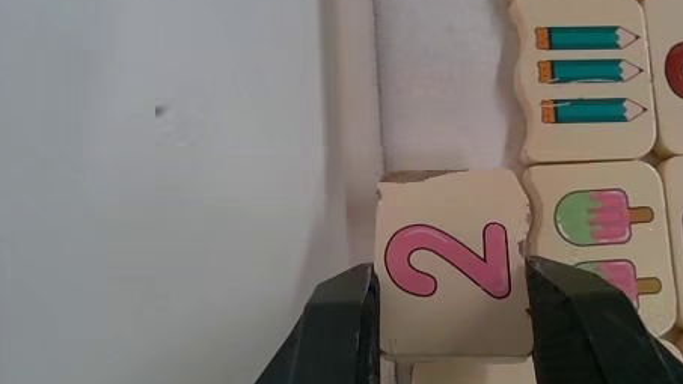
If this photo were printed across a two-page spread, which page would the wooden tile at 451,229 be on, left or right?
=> Right
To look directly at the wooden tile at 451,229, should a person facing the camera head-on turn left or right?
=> Left
